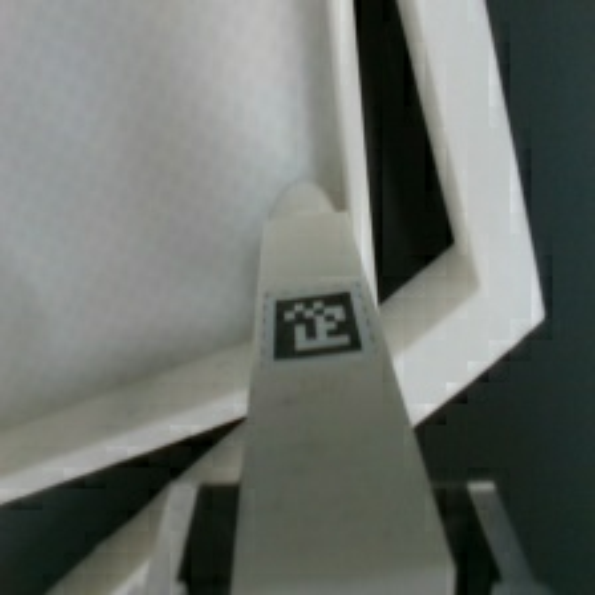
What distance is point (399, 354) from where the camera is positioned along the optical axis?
0.165 meters

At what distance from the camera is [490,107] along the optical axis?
0.479 ft

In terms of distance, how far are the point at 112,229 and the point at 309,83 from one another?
91mm

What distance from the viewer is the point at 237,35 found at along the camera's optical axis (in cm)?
16.5

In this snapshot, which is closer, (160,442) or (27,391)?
(160,442)

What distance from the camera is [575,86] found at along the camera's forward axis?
0.561 feet

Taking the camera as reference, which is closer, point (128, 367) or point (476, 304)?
point (476, 304)

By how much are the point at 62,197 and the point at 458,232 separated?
16.4 centimetres

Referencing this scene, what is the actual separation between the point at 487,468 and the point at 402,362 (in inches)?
3.07

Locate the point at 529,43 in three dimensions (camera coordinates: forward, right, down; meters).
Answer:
(0.167, 0.091, -0.056)

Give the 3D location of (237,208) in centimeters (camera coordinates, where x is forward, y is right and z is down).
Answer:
(18.0, -2.8, -2.0)

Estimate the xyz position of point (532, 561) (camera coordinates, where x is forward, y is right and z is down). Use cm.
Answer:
(22.4, 12.3, 8.1)

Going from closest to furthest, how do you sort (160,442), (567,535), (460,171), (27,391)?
1. (460,171)
2. (160,442)
3. (27,391)
4. (567,535)

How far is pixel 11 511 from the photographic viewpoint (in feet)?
0.706

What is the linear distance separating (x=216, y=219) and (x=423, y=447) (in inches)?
4.65

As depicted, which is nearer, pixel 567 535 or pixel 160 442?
pixel 160 442

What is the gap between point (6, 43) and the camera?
16.5 cm

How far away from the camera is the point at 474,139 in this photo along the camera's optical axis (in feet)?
0.486

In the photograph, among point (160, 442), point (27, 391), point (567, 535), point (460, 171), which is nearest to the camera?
point (460, 171)

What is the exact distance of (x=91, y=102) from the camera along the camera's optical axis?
0.558ft

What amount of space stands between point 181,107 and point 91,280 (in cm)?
6.1

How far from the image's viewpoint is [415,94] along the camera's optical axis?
17.1 cm

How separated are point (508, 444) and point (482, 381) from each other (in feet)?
0.085
